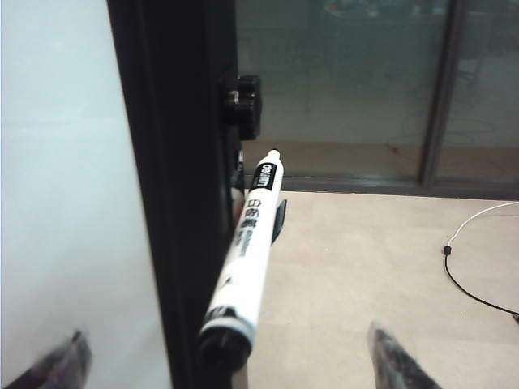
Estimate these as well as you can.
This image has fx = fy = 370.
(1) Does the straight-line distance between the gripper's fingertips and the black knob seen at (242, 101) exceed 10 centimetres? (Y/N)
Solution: N
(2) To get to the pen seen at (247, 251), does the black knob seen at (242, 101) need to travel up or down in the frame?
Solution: Down
